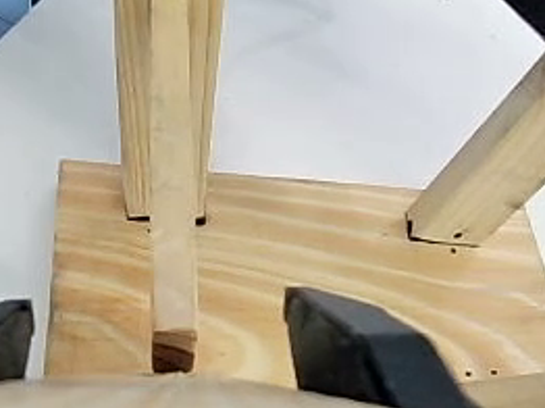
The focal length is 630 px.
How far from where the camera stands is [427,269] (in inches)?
10.60

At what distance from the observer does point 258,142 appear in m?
0.343

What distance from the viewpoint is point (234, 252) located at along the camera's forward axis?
24.6 centimetres

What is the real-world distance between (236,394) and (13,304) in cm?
4.5

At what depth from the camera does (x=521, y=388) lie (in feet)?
0.686

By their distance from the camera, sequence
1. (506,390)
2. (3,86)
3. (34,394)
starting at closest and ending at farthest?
(34,394) → (506,390) → (3,86)

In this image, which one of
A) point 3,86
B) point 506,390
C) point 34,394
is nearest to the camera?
point 34,394

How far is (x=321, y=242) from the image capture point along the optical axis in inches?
10.29

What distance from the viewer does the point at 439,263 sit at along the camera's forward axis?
0.273m

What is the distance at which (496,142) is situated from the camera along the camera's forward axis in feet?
0.771

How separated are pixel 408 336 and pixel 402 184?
0.270 metres

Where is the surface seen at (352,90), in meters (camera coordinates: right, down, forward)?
(0.045, -0.065, 0.382)

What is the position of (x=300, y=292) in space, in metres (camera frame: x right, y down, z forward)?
(0.005, 0.015, 0.109)

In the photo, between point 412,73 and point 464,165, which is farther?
point 412,73

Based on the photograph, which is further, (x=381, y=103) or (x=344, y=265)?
(x=381, y=103)

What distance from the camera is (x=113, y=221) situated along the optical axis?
276 millimetres

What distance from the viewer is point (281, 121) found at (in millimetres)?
356

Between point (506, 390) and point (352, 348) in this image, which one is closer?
point (352, 348)

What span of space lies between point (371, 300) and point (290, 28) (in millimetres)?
208

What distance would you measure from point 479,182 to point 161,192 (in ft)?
0.530

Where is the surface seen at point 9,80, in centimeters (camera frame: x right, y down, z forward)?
(-13.4, -6.3, 31.1)

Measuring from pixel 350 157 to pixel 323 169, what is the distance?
0.019m
